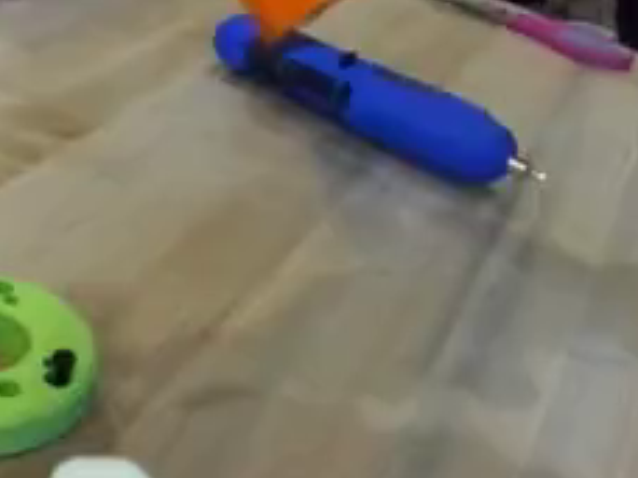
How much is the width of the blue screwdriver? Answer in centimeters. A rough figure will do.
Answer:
5
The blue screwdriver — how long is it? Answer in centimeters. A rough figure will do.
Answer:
21
